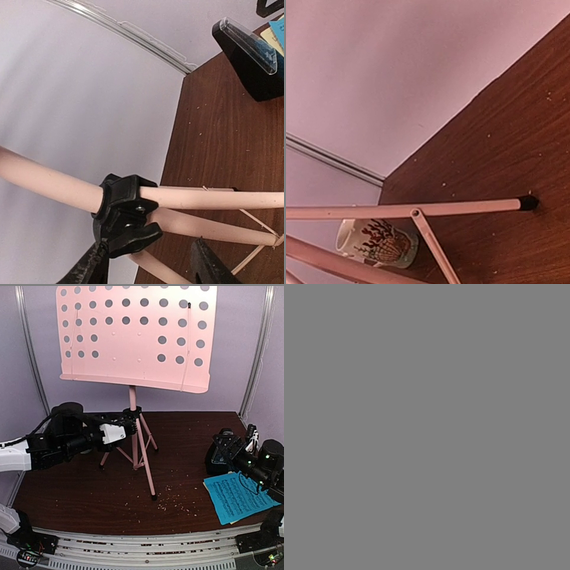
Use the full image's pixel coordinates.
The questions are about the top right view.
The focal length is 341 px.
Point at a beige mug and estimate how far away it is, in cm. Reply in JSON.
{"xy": [378, 242], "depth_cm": 59.5}
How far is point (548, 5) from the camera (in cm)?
51.3
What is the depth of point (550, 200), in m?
0.386
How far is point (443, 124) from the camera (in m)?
0.808
